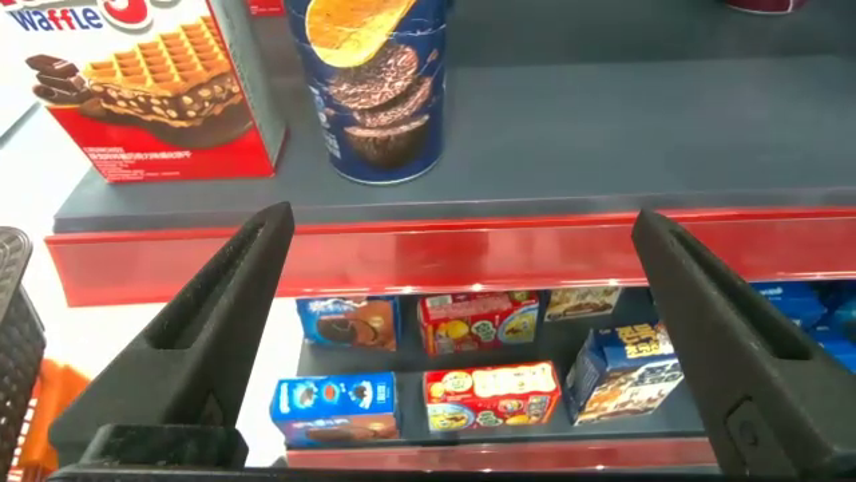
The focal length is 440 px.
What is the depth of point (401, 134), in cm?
21.8
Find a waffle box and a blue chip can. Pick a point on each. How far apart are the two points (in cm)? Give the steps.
Waffle box: at (159, 81), depth ≈ 19.7 cm
Blue chip can: at (381, 93), depth ≈ 19.9 cm
Offset across the image ≈ 10.0 cm
Depth offset = 19.9 - 19.7 = 0.2 cm
Distance = √(offset across the image² + depth offset²) = √(10.0² + 0.2²) = 10.0 cm
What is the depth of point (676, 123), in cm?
26.6
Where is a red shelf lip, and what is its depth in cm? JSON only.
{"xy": [442, 248], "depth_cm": 22.0}
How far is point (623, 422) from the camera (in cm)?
51.4
